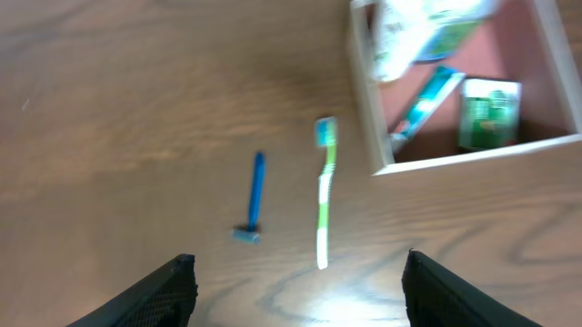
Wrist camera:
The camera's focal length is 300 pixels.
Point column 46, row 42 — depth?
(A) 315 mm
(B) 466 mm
B
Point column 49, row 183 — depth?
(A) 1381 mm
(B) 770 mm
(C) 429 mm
C
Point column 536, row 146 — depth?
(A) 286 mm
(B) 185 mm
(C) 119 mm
A
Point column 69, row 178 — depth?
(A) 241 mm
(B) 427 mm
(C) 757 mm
B
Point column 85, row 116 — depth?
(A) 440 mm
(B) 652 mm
A
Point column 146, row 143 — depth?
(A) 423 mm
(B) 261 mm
A
